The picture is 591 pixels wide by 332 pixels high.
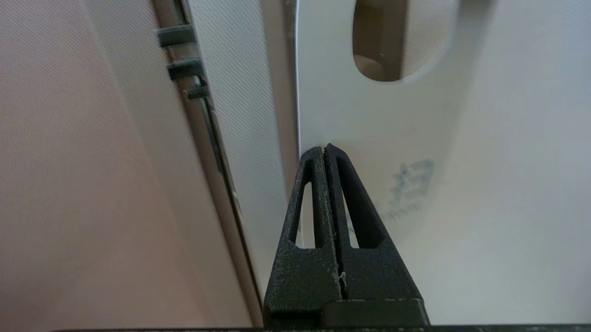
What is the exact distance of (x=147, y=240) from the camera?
0.926 ft

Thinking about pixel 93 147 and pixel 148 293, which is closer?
pixel 93 147

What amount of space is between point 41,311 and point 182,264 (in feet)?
0.43

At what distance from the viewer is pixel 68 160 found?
0.745 feet

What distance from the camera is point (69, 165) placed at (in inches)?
9.02

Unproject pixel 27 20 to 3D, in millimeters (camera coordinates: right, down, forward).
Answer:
(-159, -89, 177)

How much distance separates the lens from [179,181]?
25.5cm

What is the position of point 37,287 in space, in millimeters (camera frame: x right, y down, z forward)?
(-233, 105, 267)

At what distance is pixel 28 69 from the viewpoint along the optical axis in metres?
0.19

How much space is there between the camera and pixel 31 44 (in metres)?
0.18

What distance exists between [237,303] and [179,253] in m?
0.10

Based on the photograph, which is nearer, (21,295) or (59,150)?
(59,150)

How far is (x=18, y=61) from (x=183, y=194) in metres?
0.14

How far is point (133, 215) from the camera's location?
26.5 cm

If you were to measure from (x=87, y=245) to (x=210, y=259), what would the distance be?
0.11m

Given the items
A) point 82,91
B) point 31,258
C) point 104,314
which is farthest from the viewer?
point 104,314

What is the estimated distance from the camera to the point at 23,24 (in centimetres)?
17.8

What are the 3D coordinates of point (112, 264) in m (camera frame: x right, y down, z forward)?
(-0.174, 0.089, 0.281)

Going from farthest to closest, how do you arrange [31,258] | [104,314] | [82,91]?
[104,314]
[31,258]
[82,91]

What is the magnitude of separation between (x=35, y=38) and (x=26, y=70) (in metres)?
0.02

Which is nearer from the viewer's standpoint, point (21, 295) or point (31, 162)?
point (31, 162)

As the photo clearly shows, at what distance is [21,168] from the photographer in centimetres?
22.0

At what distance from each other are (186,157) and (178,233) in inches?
3.55
